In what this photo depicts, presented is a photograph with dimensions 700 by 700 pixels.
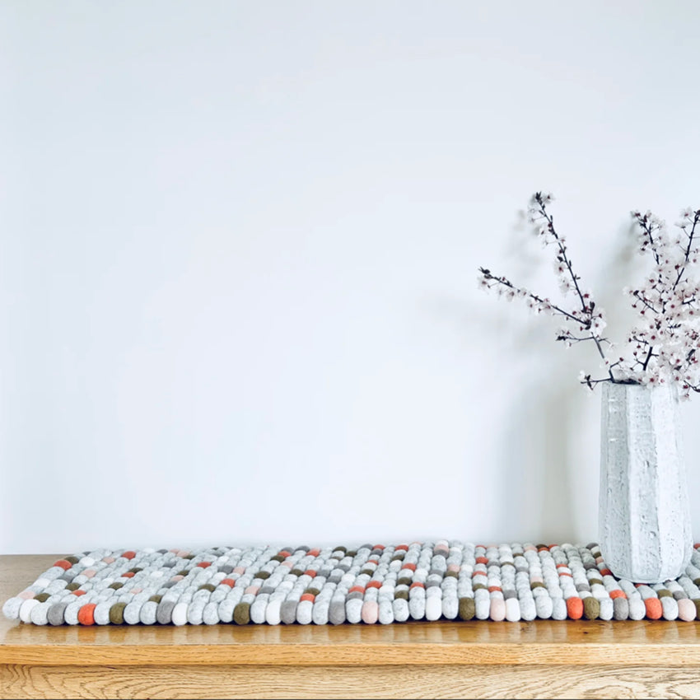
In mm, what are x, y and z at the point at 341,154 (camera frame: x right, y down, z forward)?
(-16, -362, 1350)

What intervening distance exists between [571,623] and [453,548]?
30 cm

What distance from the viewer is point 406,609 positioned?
1.03m

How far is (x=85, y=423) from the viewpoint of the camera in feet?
4.57

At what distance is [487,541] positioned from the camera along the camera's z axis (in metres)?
1.36

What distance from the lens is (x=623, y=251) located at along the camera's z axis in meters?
1.32

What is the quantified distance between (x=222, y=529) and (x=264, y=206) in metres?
0.61

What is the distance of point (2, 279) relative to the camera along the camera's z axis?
54.6 inches

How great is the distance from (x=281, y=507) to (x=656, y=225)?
0.85 m

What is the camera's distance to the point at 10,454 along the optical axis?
1401 millimetres

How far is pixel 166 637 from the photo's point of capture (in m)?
1.00

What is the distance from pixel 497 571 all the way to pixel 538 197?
64 centimetres

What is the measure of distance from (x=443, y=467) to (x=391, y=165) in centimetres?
57

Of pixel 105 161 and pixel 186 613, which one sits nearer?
pixel 186 613

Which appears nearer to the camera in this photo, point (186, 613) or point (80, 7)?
point (186, 613)

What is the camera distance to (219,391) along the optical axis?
4.51 feet

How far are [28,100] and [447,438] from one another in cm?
101

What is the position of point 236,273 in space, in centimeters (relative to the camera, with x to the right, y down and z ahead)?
(-21, -14, 136)

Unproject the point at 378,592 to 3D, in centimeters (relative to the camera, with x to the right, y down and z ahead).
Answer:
(4, 36, 109)

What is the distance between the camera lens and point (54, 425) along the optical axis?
1.39 metres
